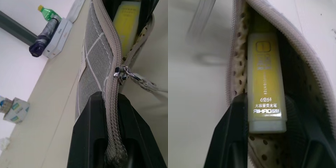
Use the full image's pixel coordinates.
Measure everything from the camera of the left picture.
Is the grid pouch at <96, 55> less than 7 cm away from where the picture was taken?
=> no
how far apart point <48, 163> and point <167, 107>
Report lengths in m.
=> That's roughly 0.235 m.
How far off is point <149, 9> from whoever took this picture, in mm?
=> 114 mm.
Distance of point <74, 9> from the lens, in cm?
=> That's 67.0 cm.
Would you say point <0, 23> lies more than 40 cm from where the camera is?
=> yes
